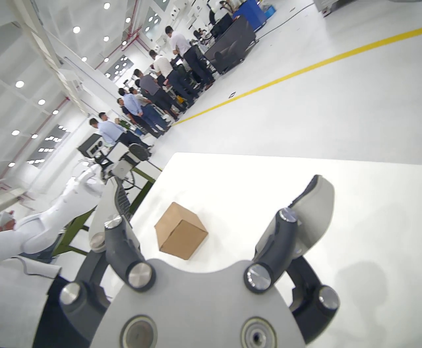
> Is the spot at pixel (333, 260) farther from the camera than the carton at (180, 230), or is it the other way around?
the carton at (180, 230)
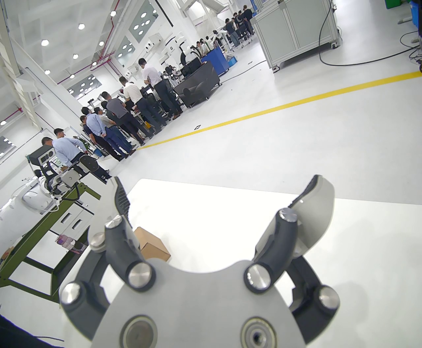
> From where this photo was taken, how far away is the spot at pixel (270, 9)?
about 2.04 m
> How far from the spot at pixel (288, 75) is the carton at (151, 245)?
about 2.90 m
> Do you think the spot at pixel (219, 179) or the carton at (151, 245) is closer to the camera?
the carton at (151, 245)
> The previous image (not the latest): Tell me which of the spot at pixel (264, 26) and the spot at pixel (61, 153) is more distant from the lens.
the spot at pixel (61, 153)
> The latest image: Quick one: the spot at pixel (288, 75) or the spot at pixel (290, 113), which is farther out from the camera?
the spot at pixel (288, 75)
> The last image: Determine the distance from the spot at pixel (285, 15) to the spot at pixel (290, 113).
about 1.61 m
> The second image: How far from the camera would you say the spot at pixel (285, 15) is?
about 2.01 m
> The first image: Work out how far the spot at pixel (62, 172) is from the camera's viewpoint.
about 4.89 m
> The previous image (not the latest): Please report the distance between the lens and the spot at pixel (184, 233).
about 0.34 m
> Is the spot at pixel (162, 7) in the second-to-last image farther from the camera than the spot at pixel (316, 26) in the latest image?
yes
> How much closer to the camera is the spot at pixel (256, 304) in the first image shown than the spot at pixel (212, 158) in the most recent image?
1.81 m
